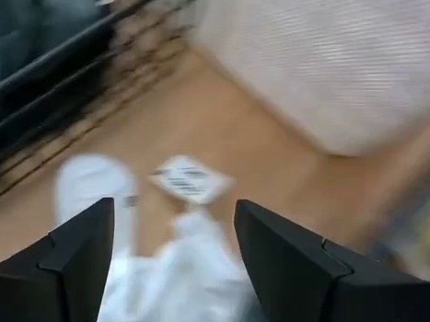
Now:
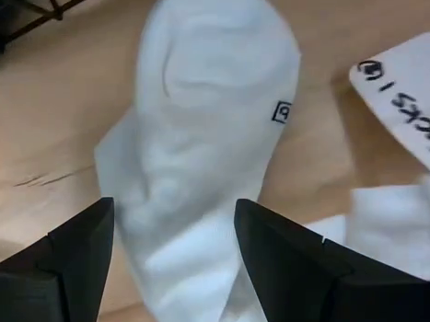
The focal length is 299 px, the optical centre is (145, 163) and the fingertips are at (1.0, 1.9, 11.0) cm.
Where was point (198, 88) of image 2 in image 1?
[89, 199]
